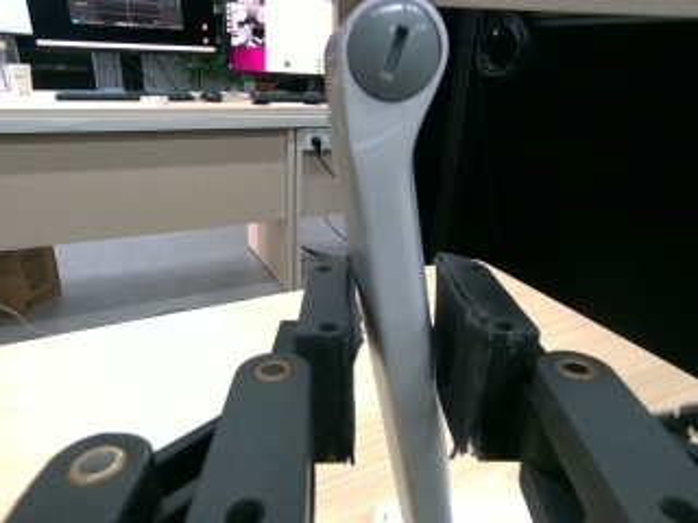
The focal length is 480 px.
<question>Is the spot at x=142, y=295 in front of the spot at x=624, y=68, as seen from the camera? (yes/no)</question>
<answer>No.</answer>
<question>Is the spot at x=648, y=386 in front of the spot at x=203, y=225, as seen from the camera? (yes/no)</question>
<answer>Yes.</answer>
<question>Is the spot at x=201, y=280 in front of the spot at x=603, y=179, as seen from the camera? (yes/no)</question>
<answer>No.</answer>
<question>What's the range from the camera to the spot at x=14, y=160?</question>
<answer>1.38 m.</answer>
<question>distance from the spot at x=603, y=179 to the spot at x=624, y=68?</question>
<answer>0.27 m.</answer>
